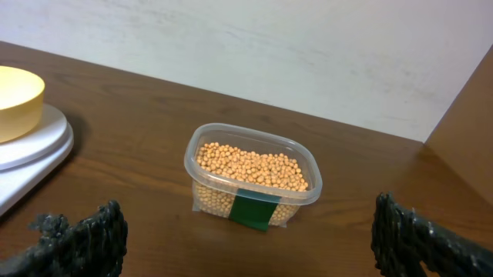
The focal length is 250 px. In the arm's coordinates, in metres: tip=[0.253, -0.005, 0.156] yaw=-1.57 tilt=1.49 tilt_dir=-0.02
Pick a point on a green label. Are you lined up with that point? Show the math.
Green label: pixel (253, 211)
Where the gripper would land, going straight down: below the picture
Offset right in the picture ≈ 0.040 m
Offset up in the picture ≈ 0.137 m
Picture right, in the arm's axes = (cos(yaw), sin(yaw)) = (cos(-1.57), sin(-1.57)) = (0.001, -1.000)
Picture up, in the arm's axes = (-sin(yaw), cos(yaw)) = (1.000, 0.001)
Move = offset right × picture right + offset up × picture up = 0.040 × (0.001, -1.000) + 0.137 × (1.000, 0.001) = (0.137, -0.040) m
Target = tip + move = (0.253, -0.005) + (0.137, -0.040) = (0.390, -0.045) m
Distance to move = √(0.137² + (-0.040)²) = 0.143 m
Lined up (within 0.02 m)? 0.143 ≥ 0.02, so no
